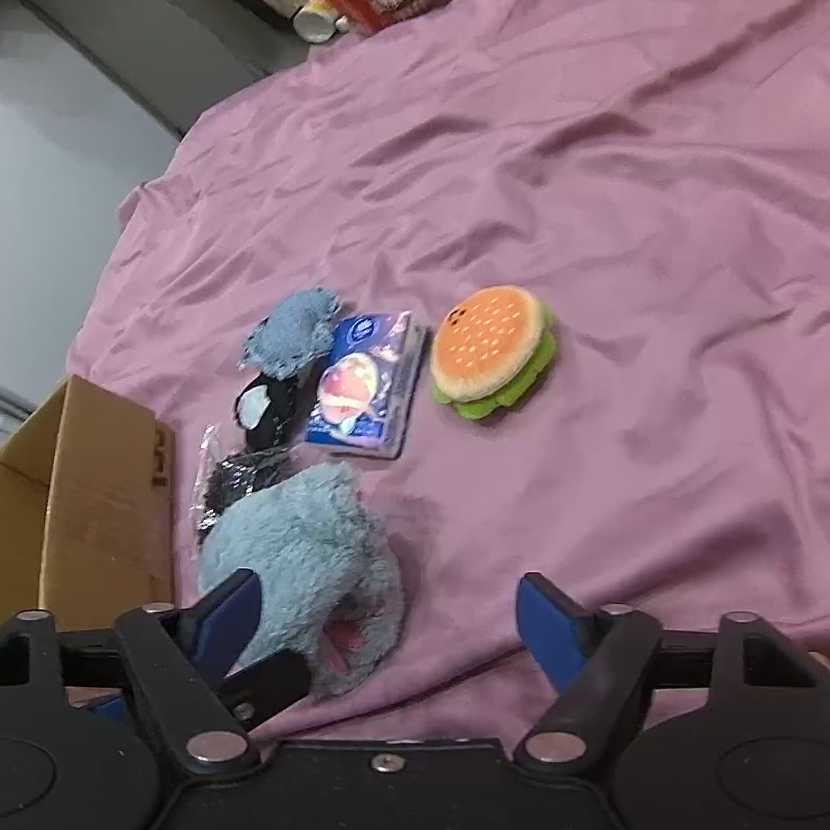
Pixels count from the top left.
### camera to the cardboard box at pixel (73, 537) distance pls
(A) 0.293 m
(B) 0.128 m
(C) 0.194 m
A

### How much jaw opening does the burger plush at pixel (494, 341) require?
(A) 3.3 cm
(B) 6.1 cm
B

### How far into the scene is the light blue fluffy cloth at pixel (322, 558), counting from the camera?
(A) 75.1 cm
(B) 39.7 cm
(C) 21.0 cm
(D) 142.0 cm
C

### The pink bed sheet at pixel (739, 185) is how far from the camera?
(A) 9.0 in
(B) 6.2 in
A

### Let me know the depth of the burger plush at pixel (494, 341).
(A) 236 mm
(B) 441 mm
A

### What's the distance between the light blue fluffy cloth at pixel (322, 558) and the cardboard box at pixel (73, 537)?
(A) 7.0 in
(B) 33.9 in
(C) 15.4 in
A

